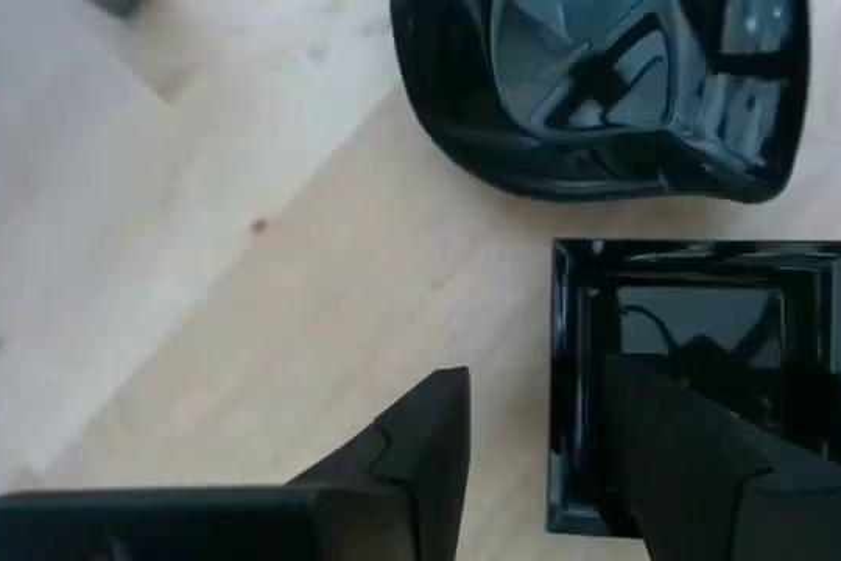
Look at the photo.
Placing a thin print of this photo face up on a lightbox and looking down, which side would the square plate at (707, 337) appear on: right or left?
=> right
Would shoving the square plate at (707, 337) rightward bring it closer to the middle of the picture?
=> no
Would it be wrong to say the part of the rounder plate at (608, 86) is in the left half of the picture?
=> yes
